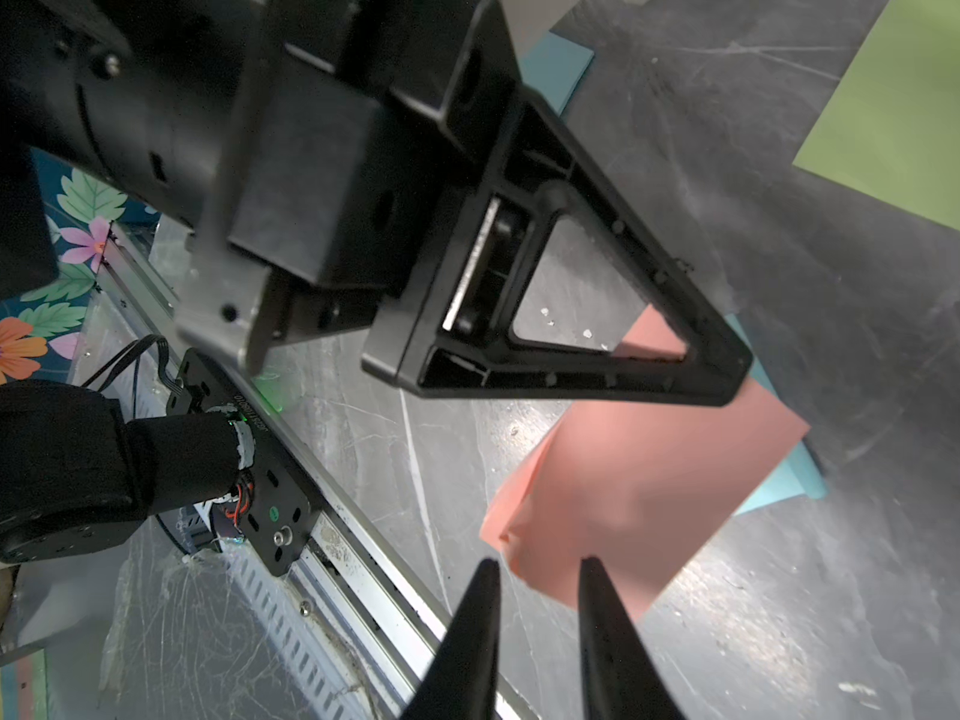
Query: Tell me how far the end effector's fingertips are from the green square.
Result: 21.8 cm
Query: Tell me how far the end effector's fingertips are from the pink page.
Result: 3.6 cm
